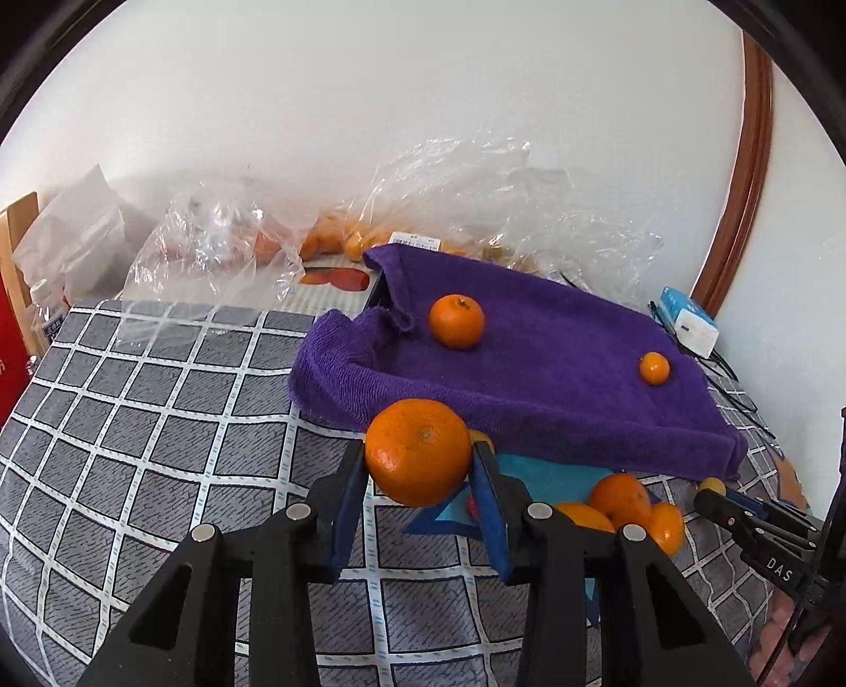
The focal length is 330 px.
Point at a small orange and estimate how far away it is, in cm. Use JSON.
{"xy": [415, 442], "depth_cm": 10.3}
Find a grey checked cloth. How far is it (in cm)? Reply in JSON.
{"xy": [215, 425], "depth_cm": 15.3}
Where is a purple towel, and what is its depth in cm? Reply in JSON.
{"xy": [550, 380], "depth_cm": 23.8}
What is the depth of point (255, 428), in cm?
15.6
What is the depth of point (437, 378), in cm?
21.3
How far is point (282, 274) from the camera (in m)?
0.23
